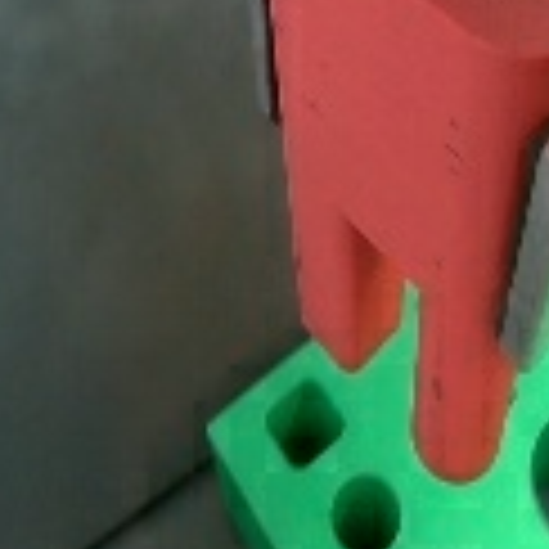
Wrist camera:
Does the spot at (105, 488) sit beyond the 23 in mark from the camera?
nope

Is the distance from the camera to the spot at (65, 344) smaller than the distance from the camera to the spot at (357, 6)?
nope

Checking: how far is the spot at (362, 168) from my camera right now (inches)? Round it.
5 in

The spot at (177, 6) — depth (inches)? Round it.
13 in

Tell me the distance between the spot at (362, 168) and the spot at (177, 6). I need it in inches. Round it.
8 in

Looking at this photo, what's the depth of the spot at (218, 204) (inches)? Round it.
13 in

For this image, determine the depth of the spot at (177, 141). I need it in inches. Round it.
13 in

